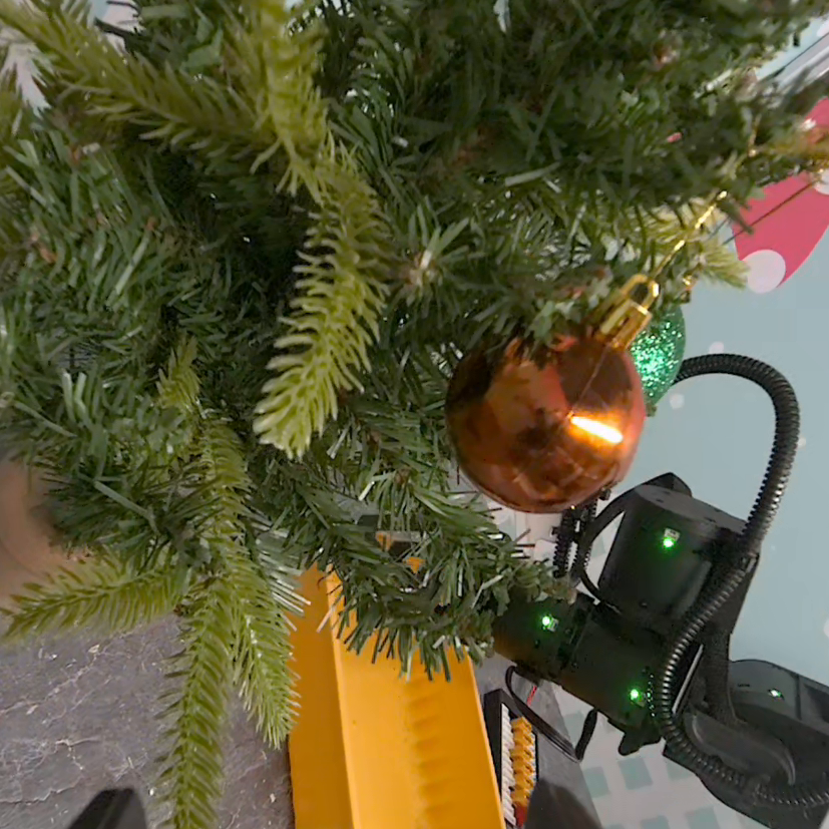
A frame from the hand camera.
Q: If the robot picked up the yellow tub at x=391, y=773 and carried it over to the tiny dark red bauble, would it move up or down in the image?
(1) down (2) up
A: (2) up
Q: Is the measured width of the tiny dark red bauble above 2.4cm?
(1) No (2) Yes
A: (2) Yes
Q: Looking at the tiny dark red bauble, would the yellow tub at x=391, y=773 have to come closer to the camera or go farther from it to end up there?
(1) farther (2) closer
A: (2) closer
